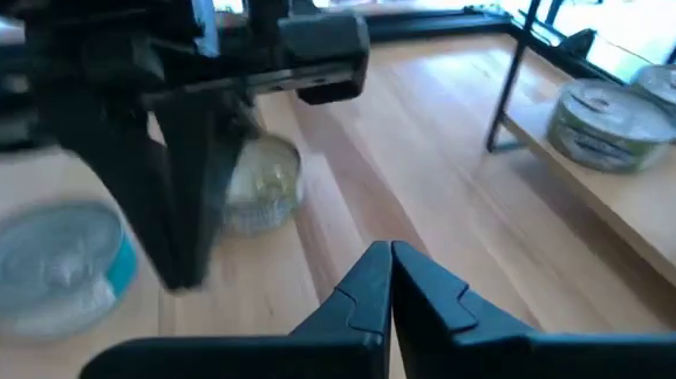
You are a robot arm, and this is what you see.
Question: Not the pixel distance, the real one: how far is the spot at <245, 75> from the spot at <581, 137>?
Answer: Approximately 0.254 meters.

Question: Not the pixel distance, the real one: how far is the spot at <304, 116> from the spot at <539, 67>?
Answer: Approximately 0.347 meters.

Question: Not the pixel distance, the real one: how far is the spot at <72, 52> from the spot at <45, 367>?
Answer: Approximately 0.183 meters.

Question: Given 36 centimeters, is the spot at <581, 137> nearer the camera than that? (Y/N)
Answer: Y.

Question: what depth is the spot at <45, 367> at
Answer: 0.220 meters or so.

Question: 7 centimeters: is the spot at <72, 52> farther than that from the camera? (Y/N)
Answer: Y.

